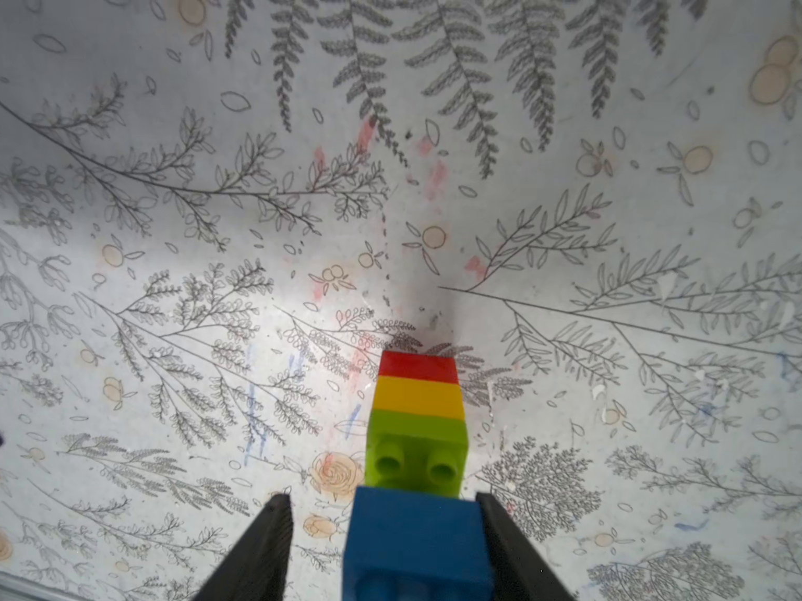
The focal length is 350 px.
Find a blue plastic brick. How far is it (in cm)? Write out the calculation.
Pixel: (416, 577)
Endpoints: (344, 556), (488, 559)
Size in the image = √((488 - 344)² + (559 - 556)²) = 144 px
Real size ≈ 3.1 cm
Depth = focal length × real size / size in the image = 350 × 3.1 / 144 = 7.5 cm
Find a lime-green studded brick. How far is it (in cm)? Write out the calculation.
Pixel: (416, 446)
Endpoints: (367, 446), (465, 459)
Size in the image = √((465 - 367)² + (459 - 446)²) = 99 px
Real size ≈ 3.0 cm
Depth = focal length × real size / size in the image = 350 × 3.0 / 99 = 10.6 cm
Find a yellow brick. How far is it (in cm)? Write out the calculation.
Pixel: (416, 396)
Endpoints: (375, 391), (462, 402)
Size in the image = √((462 - 375)² + (402 - 391)²) = 88 px
Real size ≈ 3.1 cm
Depth = focal length × real size / size in the image = 350 × 3.1 / 88 = 12.3 cm
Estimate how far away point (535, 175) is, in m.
0.122
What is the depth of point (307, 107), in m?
0.121
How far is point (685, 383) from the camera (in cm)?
14.4
